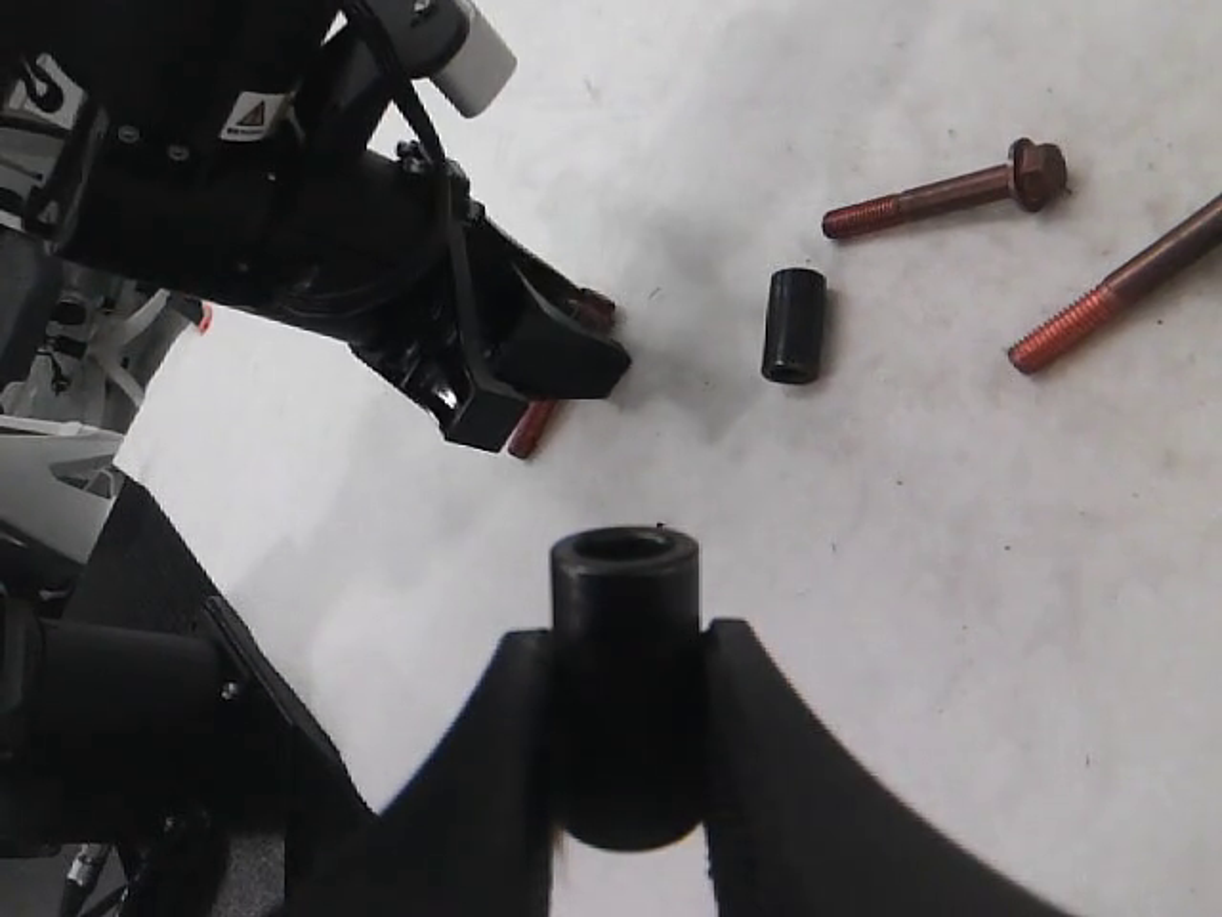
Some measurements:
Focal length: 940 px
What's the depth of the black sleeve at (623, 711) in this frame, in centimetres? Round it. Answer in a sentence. The depth of the black sleeve at (623, 711) is 10 centimetres.
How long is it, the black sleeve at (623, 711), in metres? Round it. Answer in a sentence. From one end to the other, the black sleeve at (623, 711) is roughly 0.04 metres.
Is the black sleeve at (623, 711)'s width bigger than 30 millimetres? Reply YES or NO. NO
